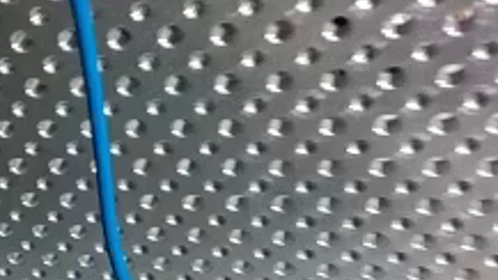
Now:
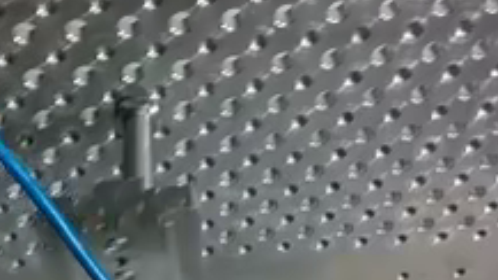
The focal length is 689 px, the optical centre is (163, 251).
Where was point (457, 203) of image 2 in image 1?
out of view
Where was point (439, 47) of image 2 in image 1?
out of view
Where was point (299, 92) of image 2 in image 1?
out of view
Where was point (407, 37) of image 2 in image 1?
out of view
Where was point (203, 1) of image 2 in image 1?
out of view
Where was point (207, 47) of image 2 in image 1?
out of view
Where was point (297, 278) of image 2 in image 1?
out of view
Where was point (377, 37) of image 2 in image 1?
out of view
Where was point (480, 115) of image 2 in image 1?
out of view
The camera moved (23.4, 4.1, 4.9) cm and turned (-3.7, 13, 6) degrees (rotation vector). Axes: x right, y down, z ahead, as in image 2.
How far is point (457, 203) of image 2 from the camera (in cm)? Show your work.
Match in image 1: out of view, so can't triangulate
Estimated depth ≈ 34.0 cm
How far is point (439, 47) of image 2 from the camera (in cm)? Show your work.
Match in image 1: out of view, so can't triangulate
Estimated depth ≈ 27.5 cm
